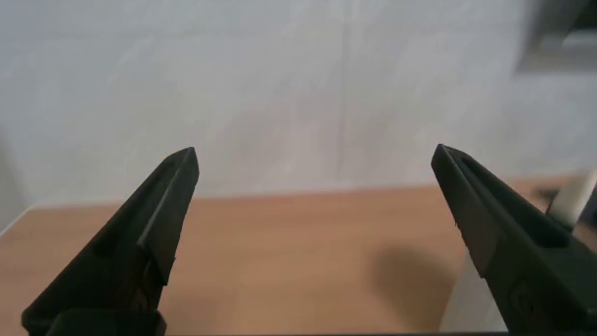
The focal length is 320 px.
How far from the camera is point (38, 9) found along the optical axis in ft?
1.900

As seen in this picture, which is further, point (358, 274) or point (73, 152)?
point (73, 152)

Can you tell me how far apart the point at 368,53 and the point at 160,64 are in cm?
43.4

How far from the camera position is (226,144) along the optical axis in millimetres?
746

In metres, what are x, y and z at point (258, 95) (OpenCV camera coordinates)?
(-0.086, -0.159, 0.694)

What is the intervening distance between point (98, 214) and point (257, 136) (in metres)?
0.397

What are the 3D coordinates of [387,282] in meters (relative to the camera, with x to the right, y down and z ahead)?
(0.154, 0.199, 0.547)

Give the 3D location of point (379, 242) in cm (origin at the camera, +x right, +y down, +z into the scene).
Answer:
(16.3, 15.0, 63.7)

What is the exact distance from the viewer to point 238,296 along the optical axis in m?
0.515

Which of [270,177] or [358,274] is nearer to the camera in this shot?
[358,274]

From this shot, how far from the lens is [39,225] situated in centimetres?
65.3

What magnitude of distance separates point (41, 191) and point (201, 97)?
1.563 ft

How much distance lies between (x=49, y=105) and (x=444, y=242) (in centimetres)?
88.1

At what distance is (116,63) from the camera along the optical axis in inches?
24.98

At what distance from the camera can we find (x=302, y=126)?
0.743 m

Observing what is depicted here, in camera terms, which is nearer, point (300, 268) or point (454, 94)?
point (300, 268)

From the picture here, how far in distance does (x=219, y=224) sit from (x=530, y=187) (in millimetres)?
806

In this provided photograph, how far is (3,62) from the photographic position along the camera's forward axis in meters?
0.616

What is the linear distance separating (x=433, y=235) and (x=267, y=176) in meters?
0.405

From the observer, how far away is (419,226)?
0.685 meters

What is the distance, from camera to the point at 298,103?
71.3 centimetres
